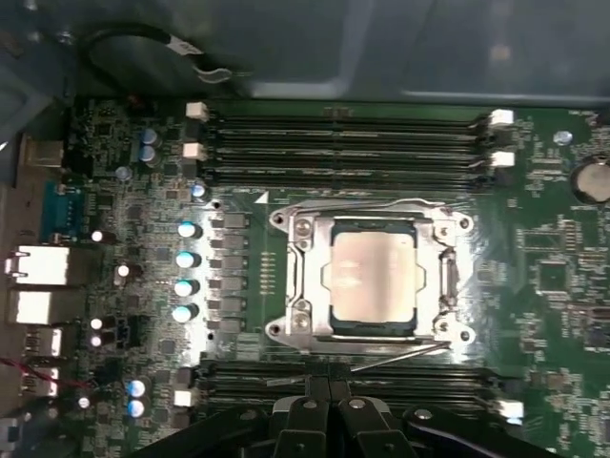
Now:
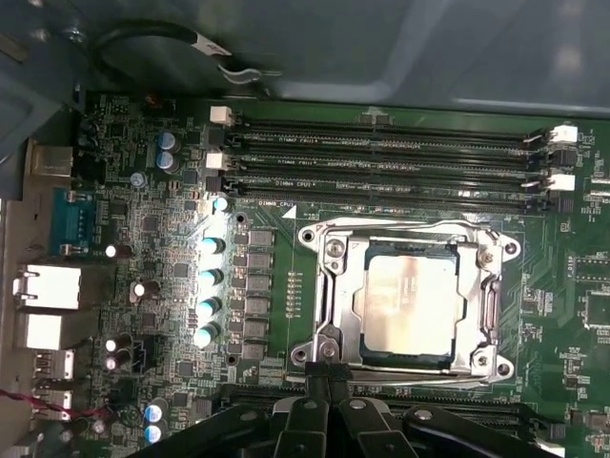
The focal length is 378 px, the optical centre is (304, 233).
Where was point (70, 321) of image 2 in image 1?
[58, 298]
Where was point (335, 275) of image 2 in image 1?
[304, 252]
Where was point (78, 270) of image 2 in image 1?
[66, 249]
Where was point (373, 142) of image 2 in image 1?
[335, 133]
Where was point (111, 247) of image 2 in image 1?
[97, 232]
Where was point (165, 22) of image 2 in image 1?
[143, 24]
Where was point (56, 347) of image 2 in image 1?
[45, 322]
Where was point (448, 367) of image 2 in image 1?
[412, 334]
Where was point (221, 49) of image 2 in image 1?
[193, 48]
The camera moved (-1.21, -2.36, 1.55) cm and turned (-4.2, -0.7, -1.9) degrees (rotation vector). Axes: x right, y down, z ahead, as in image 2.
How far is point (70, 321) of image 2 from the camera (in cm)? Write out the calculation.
In image 1: (58, 298)
Lens distortion: small
With the camera's turn undone = (58, 298) rotated by (4.2, 0.7, 1.9) degrees = (65, 261)
Parallax in y = 261 − 321 = -60 px
Pixels from centre = 261 − 233 = 28 px
Depth = (focal length × move down − pixels from centre × move ahead) ÷ parallax = (378 × (-2.36) − 28 × 1.55) ÷ (-60) = (-892.08 − 43.4) ÷ (-60) = -935.48 ÷ (-60) = 15.6 cm
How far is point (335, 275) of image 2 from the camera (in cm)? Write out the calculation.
In image 1: (304, 252)
Lens distortion: small
With the camera's turn undone = (304, 252) rotated by (4.2, 0.7, 1.9) degrees = (308, 224)
Parallax in y = 224 − 275 = -51 px
Pixels from centre = 224 − 233 = -9 px
Depth = (focal length × move down − pixels from centre × move ahead) ÷ parallax = (378 × (-2.36) − (-9) × 1.55) ÷ (-51) = (-892.08 − (-13.95)) ÷ (-51) = -878.13 ÷ (-51) = 17.2 cm
